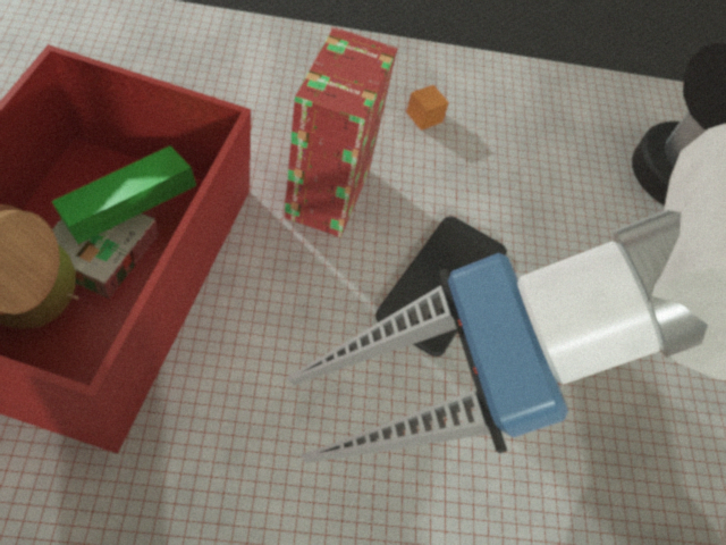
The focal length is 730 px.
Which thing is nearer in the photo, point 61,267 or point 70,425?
point 70,425

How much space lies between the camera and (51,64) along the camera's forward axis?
0.682 m

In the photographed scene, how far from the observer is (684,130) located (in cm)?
80.4

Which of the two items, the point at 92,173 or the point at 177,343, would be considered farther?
the point at 92,173

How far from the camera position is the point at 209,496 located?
23.42 inches

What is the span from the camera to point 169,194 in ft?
2.249

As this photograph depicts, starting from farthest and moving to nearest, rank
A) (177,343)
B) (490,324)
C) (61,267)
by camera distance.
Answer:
(177,343) → (61,267) → (490,324)

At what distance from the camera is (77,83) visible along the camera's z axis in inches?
27.53

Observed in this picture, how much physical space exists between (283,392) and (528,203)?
0.354m

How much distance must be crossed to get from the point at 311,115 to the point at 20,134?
0.273 metres

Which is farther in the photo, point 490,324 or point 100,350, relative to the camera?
point 100,350

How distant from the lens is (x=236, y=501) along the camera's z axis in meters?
0.596

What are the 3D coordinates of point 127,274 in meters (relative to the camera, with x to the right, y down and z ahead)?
(-0.222, 0.002, 0.689)

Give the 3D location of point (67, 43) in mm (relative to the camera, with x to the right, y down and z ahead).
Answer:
(-343, -266, 847)

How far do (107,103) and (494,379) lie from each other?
48.4cm

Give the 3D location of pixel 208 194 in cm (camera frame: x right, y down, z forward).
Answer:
(-13.2, -6.6, 62.0)

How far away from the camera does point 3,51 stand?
2.712 ft

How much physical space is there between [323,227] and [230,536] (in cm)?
31.2

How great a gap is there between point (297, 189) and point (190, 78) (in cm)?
23.9

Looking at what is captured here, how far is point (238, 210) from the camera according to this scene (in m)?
0.748

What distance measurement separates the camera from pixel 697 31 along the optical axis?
6.863 ft

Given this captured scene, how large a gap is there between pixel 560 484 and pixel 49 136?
0.585 metres

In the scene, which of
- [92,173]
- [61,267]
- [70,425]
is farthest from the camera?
[92,173]
